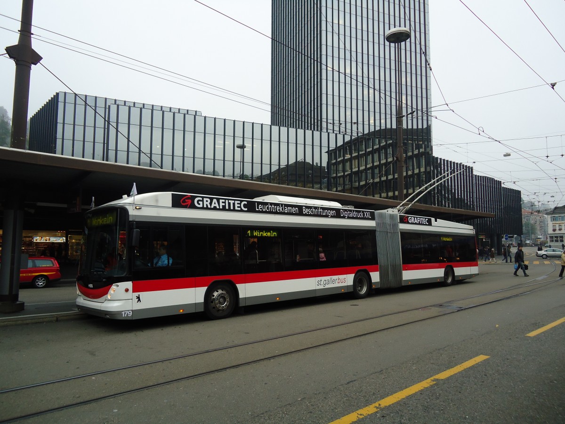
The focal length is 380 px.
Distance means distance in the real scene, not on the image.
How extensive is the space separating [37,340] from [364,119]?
64594 mm

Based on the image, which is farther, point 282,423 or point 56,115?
point 56,115

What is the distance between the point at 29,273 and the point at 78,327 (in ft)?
38.7

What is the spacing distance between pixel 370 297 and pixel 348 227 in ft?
9.56

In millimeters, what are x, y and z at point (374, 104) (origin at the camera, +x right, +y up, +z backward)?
(16094, 18728, -66938)

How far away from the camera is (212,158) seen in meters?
45.3

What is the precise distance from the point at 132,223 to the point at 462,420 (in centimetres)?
723

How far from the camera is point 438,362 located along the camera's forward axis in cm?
582

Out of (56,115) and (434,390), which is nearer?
(434,390)

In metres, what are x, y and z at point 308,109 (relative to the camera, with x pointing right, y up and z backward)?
(4.73, 18.63, -69.31)

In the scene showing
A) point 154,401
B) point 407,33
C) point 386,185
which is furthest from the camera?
point 386,185

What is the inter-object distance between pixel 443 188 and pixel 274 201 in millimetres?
59675

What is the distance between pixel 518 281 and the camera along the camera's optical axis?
19.6 m

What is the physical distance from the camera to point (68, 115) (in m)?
40.5

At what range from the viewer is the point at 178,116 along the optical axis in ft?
144

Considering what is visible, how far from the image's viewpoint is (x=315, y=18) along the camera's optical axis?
66750mm

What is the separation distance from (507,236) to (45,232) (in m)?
78.3

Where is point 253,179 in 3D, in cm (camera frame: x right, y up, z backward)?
(-355, 389, -4612)

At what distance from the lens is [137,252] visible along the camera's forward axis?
8.58 meters

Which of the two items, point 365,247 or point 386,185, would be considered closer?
point 365,247

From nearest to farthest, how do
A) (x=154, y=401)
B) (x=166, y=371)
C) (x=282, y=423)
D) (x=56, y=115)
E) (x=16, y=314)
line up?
(x=282, y=423)
(x=154, y=401)
(x=166, y=371)
(x=16, y=314)
(x=56, y=115)

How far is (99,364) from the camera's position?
609cm

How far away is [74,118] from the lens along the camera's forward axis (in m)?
40.6
